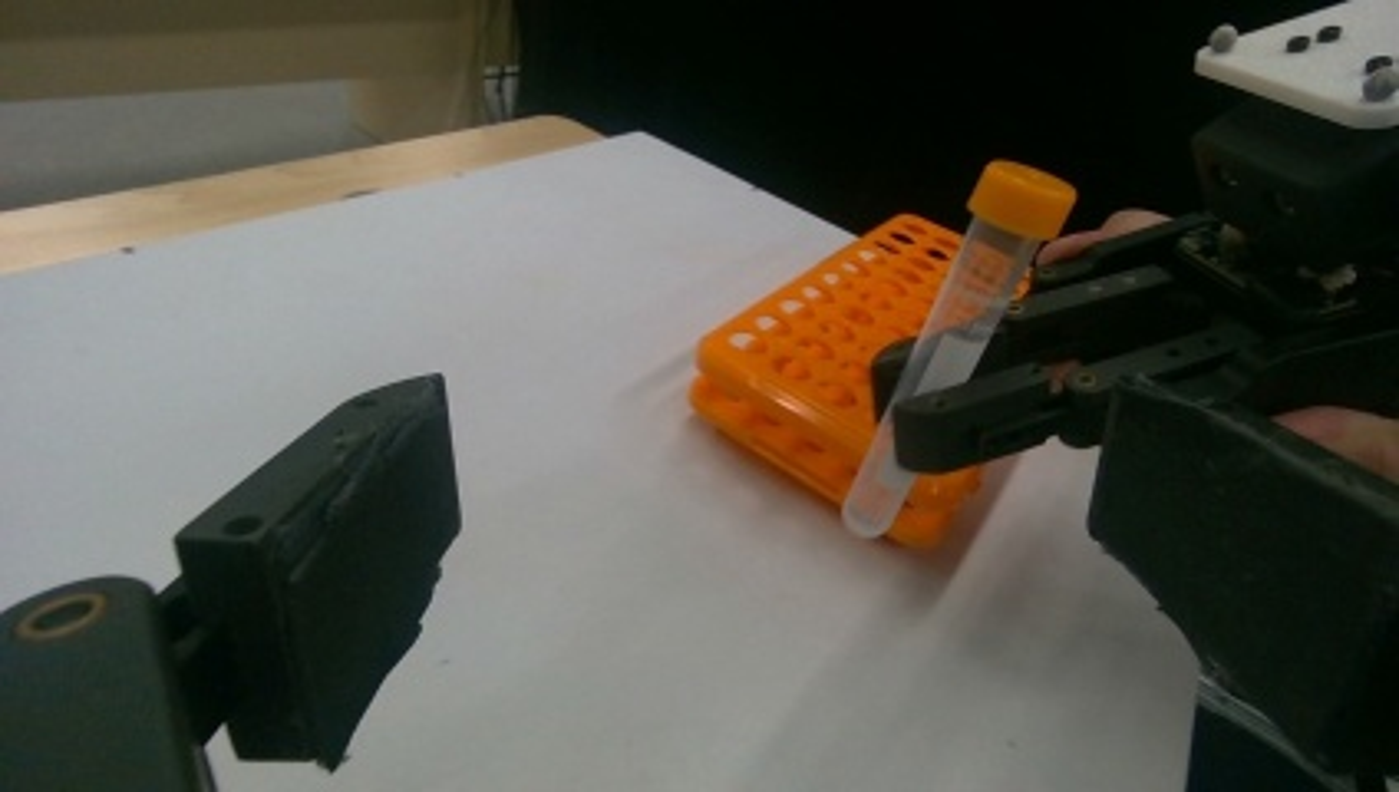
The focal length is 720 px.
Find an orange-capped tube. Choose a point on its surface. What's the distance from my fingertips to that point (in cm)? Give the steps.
Where the fingertips would meet: pixel (762, 408), depth ≈ 11.2 cm
Orange-capped tube: pixel (1021, 199), depth ≈ 16.0 cm
Forward = object depth - fingertip depth = 16.0 - 11.2 = 4.8 cm
Right of the fingertips ≈ 6.2 cm
Down from the fingertips ≈ -4.6 cm
Distance = √(forward² + right² + down²) = √(4.8² + 6.2² + (-4.6)²) = 9.1 cm
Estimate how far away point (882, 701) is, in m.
0.247
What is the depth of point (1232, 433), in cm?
7.4
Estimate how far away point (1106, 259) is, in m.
0.211
